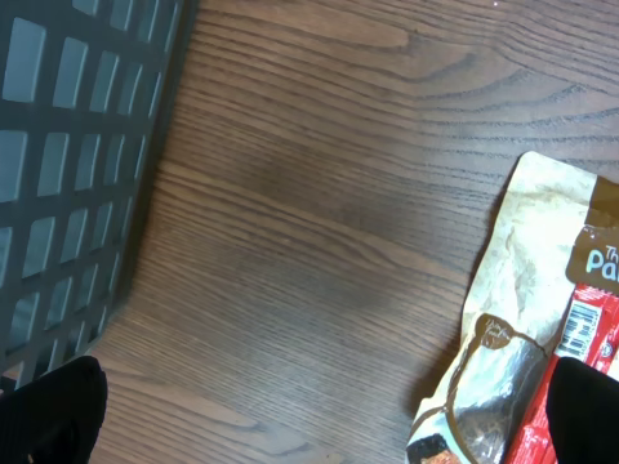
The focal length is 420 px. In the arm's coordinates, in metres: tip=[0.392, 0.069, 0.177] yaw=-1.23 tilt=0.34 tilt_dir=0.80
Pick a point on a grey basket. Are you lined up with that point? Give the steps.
Grey basket: at (41, 76)
Going straight down, the gripper lands at: (361, 244)
Gap right in the picture ≈ -0.101 m
Gap up in the picture ≈ 0.077 m
Picture right, in the arm's axes = (cos(yaw), sin(yaw)) = (cos(-1.23), sin(-1.23)) = (0.334, -0.942)
Picture up, in the arm's axes = (-sin(yaw), cos(yaw)) = (0.942, 0.334)
Move = gap right * picture right + gap up * picture up = -0.101 * (0.334, -0.942) + 0.077 * (0.942, 0.334) = (0.039, 0.121) m
New position = tip + move = (0.392, 0.069) + (0.039, 0.121) = (0.431, 0.190) m
Length of the move = sqrt(0.039^2 + 0.121^2) = 0.127 m
Lined up (within 0.02 m)? 0.127 >= 0.02, so no
